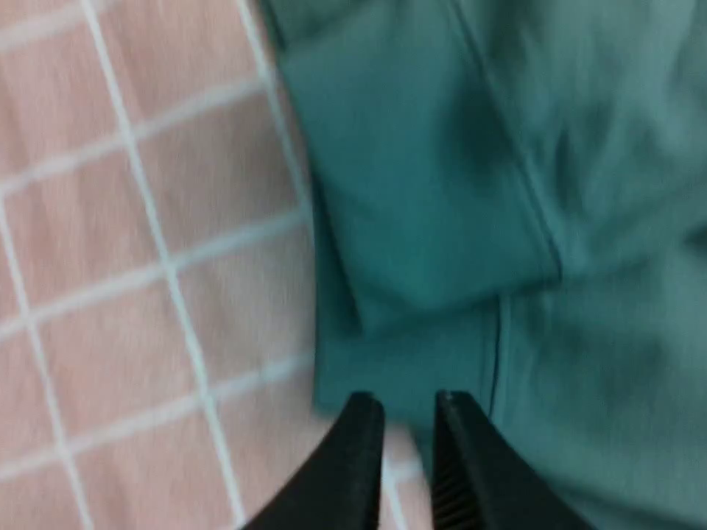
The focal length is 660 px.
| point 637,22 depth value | 18.9 centimeters |
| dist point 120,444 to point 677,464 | 17.0 centimeters |
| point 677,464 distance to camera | 19.0 centimeters |
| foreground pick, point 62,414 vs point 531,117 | point 531,117 |
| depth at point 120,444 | 21.5 centimeters |
